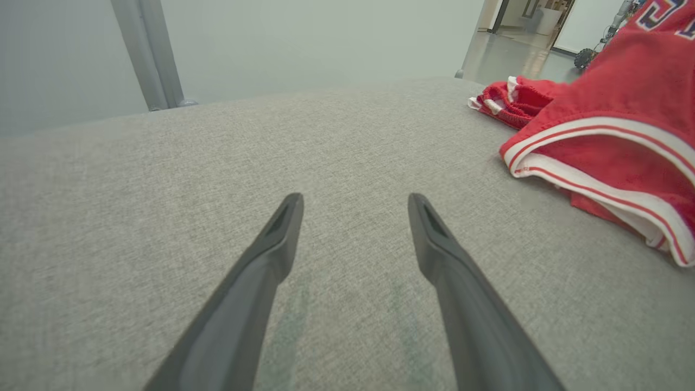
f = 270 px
What depth does the camera see the surface at (446,171) at?
Maybe 21.9 cm.
Does the camera see the surface at (531,317) from a shorter distance than the surface at (194,146)?
yes
Tell me which of the surface at (225,96) and the surface at (273,255) is more distant from the lens.
the surface at (225,96)
Let me know the depth of the surface at (502,342).
The depth is 5.2 cm.
The surface at (273,255) to the surface at (446,171), how far?
Estimated: 17.7 cm.
Range to the surface at (415,338)?
Approximately 11.5 cm.
How far is it from the surface at (531,317) over to the surface at (225,96)?
That's roughly 66.1 cm.
